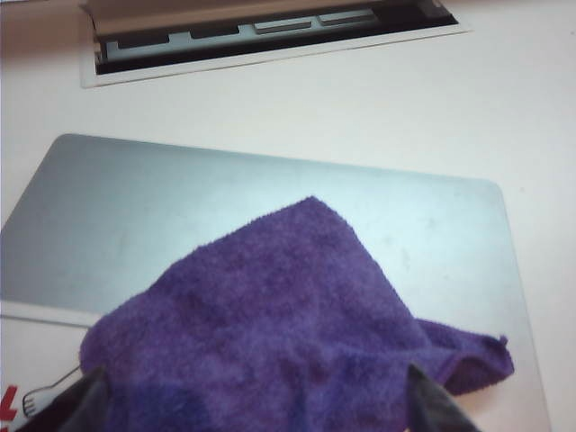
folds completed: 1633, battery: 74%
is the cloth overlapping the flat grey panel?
Yes, the cloth lies partly over the grey panel.
depth of the point at (135, 216)
Use millimetres.
269 mm.
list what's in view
A purple cloth, a silvery-grey panel, a pale tabletop, a framed recess with dark slots, part of a red and black print, and dark gripper tips.
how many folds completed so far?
1633 folds
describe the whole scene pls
A crumpled purple cloth lies across a flat silvery-grey panel with rounded corners on a pale tabletop. Behind it, a framed rectangular recess with dark slots is set into the surface. Part of a red and black printed design shows at the lower left, and blurry dark gripper tips are at the bottom edge.
